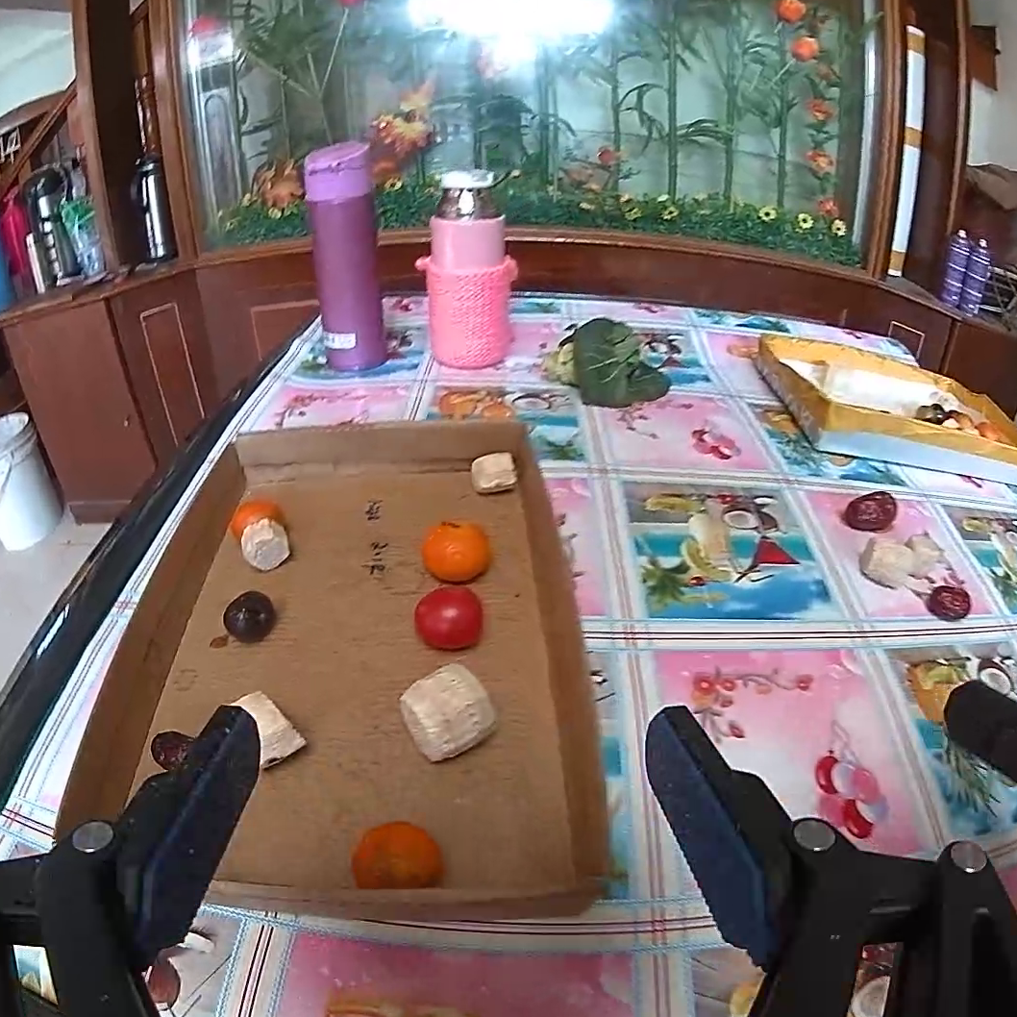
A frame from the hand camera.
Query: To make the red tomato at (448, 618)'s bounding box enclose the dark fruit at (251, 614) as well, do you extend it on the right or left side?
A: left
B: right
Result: A
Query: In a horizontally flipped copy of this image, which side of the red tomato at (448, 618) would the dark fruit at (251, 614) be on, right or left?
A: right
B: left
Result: A
